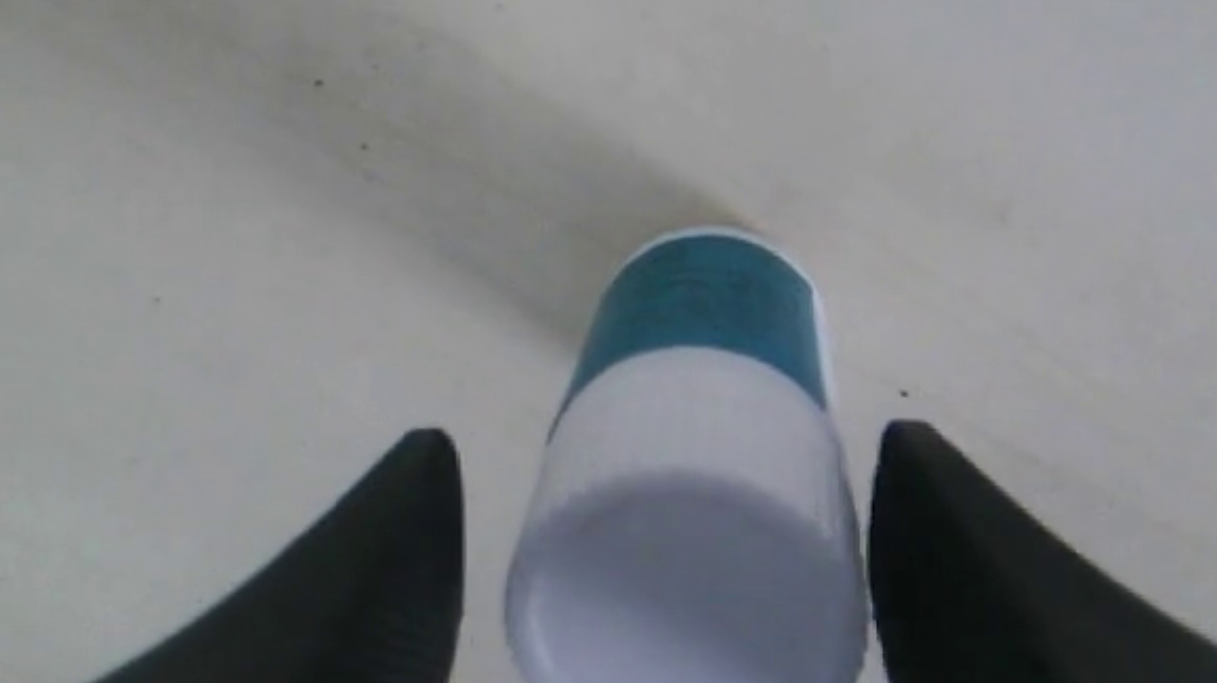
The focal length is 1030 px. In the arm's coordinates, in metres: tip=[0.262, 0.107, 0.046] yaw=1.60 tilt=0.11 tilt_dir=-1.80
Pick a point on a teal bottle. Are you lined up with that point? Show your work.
Teal bottle: at (700, 394)
Where the gripper would land: (664, 498)
Gap right in the image ≈ 0.003 m
Gap up in the image ≈ 0.017 m
Image right, in the arm's axes = (cos(yaw), sin(yaw)) = (cos(1.60), sin(1.60)) = (-0.029, 1.000)
Image up, in the arm's axes = (-sin(yaw), cos(yaw)) = (-1.000, -0.029)
Move = gap right × image right + gap up × image up = 0.003 × (-0.029, 1.000) + 0.017 × (-1.000, -0.029) = (-0.017, 0.003) m
Target = tip + move = (0.262, 0.107) + (-0.017, 0.003) = (0.245, 0.110) m
Length of the move = √((-0.017)² + 0.003²) = 0.017 m
Lined up (within 0.02 m)? 0.017 < 0.02, so yes
